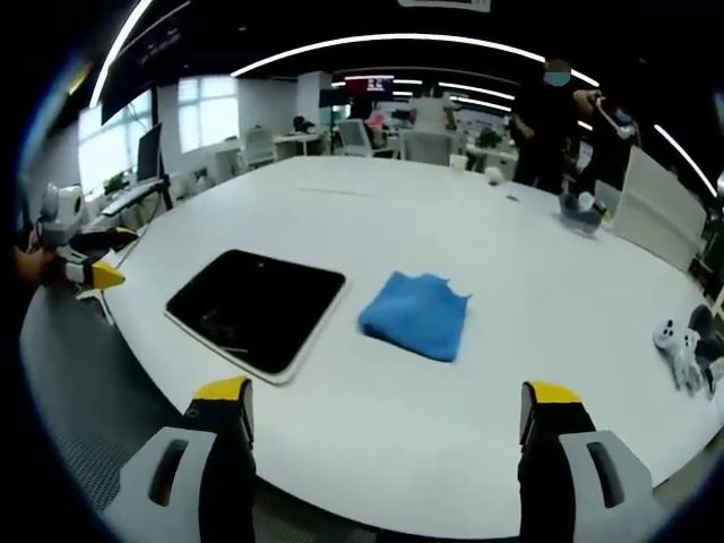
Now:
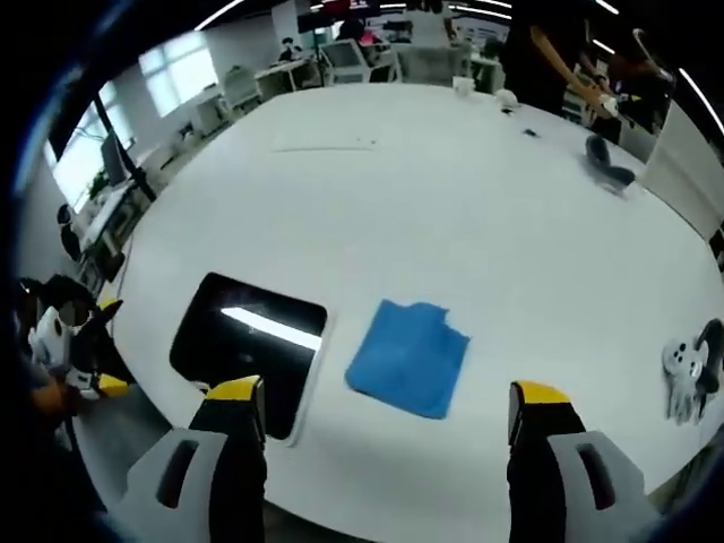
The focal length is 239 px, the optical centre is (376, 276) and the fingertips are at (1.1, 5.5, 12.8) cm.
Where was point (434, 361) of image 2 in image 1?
[440, 313]
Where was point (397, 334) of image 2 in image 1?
[406, 292]
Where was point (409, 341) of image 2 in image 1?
[417, 297]
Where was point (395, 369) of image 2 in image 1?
[404, 314]
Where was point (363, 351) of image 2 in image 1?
[375, 303]
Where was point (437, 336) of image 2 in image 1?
[441, 293]
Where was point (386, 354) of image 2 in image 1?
[396, 304]
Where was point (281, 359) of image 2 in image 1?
[289, 309]
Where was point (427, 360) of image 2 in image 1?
[433, 311]
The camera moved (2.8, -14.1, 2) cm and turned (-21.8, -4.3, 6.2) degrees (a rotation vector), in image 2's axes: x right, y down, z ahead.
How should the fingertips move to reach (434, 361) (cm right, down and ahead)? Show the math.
In image 1: (440, 313)
Lens distortion: small
With the camera's turn undone = (440, 313) rotated by (21.8, 4.3, -6.2) degrees = (460, 212)
Disparity in y = 212 - 361 = -149 px
Pixels from centre = 212 - 276 = -64 px
Depth = (focal length × move down - pixels from centre × move ahead) / disparity = (239 × (-14.1) - (-64) × 2) / (-149) = (-3369.9 - (-128)) / (-149) = -3241.9 / (-149) = 21.8 cm
Right of the camera ≈ 5.7 cm
Down from the camera ≈ 8.3 cm
Offset = (right, down, depth) - fingertips = (5.7, 8.3, 21.8) - (1.1, 5.5, 12.8) = (4.6, 2.8, 9.0) cm
Between the fingers? no
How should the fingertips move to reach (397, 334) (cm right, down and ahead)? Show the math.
In image 1: (406, 292)
Lens distortion: small
With the camera's turn undone = (406, 292) rotated by (21.8, 4.3, -6.2) degrees = (423, 194)
Disparity in y = 194 - 334 = -140 px
Pixels from centre = 194 - 276 = -82 px
Depth = (focal length × move down - pixels from centre × move ahead) / disparity = (239 × (-14.1) - (-82) × 2) / (-140) = (-3369.9 - (-164)) / (-140) = -3205.9 / (-140) = 22.9 cm
Right of the camera ≈ 2.1 cm
Down from the camera ≈ 5.7 cm
Offset = (right, down, depth) - fingertips = (2.1, 5.7, 22.9) - (1.1, 5.5, 12.8) = (1.0, 0.2, 10.1) cm
Between the fingers? no
